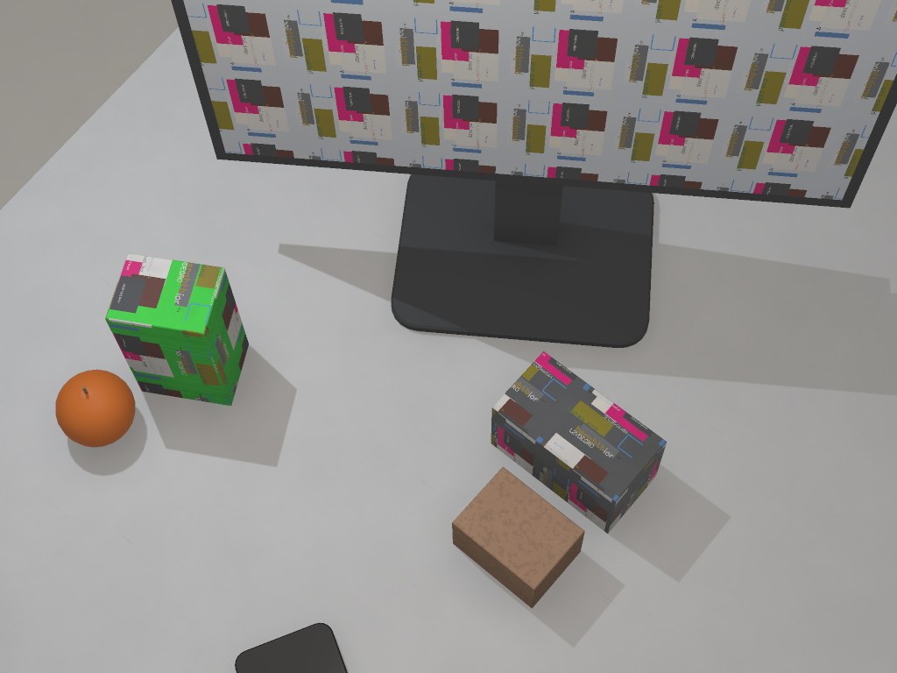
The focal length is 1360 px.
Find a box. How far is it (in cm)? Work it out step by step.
Location: (575, 441)
Opposite edges: (509, 388), (642, 492)
Apparent size = √((642 − 509)² + (492 − 388)²) = 169 px
Actual size ≈ 13.1 cm
Distance = focal length × actual size / apparent size = 1360 × 13.1 / 169 = 105.4 cm
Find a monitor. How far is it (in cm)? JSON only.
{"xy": [548, 130], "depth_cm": 102.0}
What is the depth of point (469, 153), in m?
1.058
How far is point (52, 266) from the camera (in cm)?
119.4
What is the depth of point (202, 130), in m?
1.260
